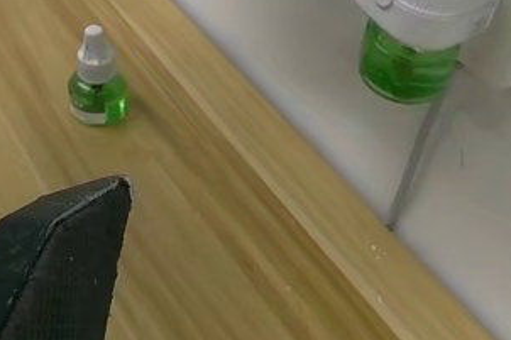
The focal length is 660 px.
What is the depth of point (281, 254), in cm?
43.6
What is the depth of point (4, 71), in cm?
52.2
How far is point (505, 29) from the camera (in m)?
0.32
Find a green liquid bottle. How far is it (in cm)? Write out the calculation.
Location: (97, 87)
Edge pixels: (98, 27), (98, 126)
Span in pixels = 126 - 27 = 99 px
Actual span ≈ 7.4 cm
Distance from the camera = focal length · actual span / span in pixels = 660 · 7.4 / 99 = 49.3 cm
